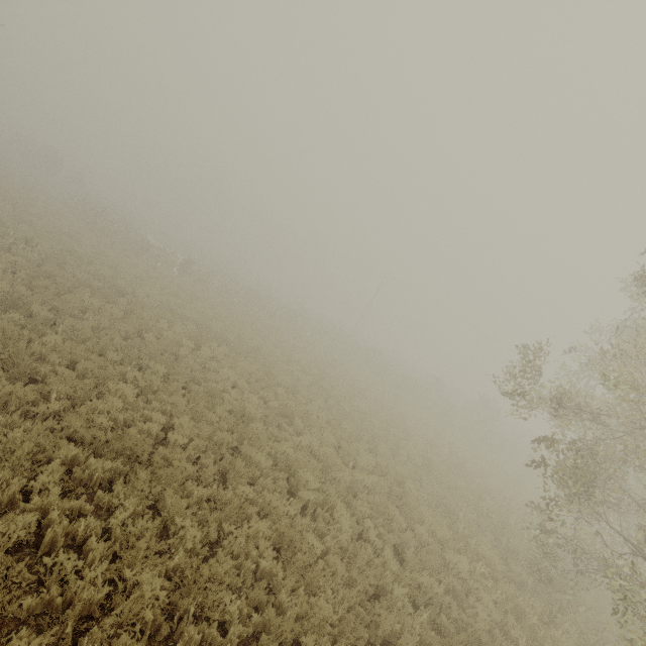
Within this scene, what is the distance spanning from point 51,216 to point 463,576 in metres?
28.3

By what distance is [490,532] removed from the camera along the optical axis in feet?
36.2

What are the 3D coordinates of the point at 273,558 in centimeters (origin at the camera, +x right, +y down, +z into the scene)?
(-97, 456, 625)

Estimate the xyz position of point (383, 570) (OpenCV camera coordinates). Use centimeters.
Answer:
(127, 525, 685)

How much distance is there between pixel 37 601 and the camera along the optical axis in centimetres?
381

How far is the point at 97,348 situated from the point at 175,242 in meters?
35.0

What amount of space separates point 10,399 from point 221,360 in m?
7.81

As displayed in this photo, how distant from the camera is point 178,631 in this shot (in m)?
4.30

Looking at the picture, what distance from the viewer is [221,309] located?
2188 centimetres

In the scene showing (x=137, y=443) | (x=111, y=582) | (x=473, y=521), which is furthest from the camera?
(x=473, y=521)

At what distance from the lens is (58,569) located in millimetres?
4016

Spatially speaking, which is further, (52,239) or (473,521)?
(52,239)

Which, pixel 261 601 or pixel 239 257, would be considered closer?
pixel 261 601

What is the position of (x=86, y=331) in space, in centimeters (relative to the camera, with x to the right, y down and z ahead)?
(-684, 25, 933)

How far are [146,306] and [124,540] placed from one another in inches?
475

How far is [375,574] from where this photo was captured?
269 inches

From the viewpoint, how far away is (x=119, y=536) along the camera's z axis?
16.3 ft

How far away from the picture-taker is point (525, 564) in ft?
34.0

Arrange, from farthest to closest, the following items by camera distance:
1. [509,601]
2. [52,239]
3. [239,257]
[239,257], [52,239], [509,601]

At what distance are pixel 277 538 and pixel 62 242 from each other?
18635mm

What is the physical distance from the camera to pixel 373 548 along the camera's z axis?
8031mm

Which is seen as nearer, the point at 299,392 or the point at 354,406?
the point at 299,392

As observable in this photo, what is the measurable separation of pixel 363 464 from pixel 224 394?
17.4ft
